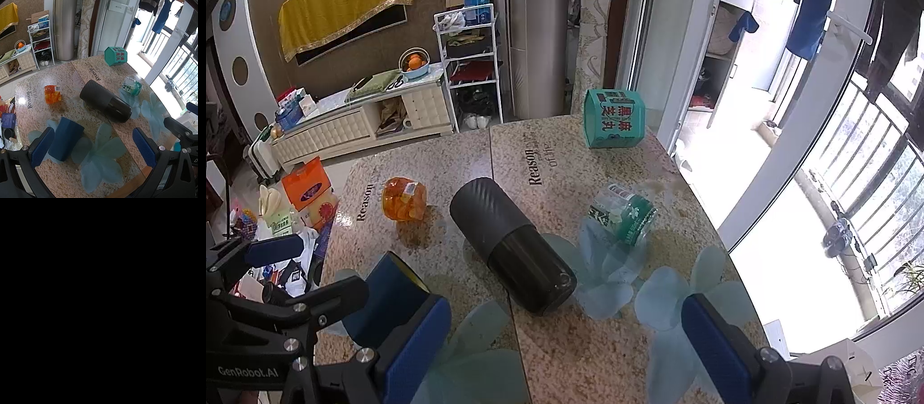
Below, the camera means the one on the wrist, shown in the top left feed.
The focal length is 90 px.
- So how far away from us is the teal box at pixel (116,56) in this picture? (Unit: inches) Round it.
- 16 in
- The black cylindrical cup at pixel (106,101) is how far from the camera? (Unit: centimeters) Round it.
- 28 cm
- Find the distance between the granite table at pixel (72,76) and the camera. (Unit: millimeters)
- 407 mm
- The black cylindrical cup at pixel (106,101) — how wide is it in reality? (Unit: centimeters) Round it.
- 7 cm
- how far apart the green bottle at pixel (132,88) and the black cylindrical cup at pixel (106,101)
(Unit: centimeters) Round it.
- 15 cm
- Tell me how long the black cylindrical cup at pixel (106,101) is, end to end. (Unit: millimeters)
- 176 mm
